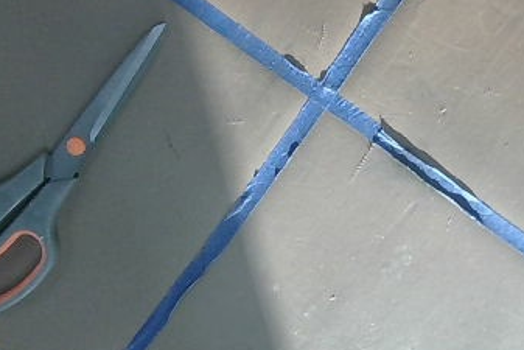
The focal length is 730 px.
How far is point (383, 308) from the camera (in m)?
0.41
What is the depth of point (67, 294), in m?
0.41
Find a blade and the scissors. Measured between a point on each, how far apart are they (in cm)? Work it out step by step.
Blade: pixel (86, 131), depth ≈ 38.4 cm
Scissors: pixel (3, 221), depth ≈ 39.5 cm
Gap in the image plane ≈ 6.8 cm
Depth gap = 39.5 − 38.4 = 1.1 cm
Straight-line distance = √(gap in the image plane² + depth gap²) = √(6.8² + 1.1²) = 6.9 cm
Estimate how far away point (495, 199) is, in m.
0.40
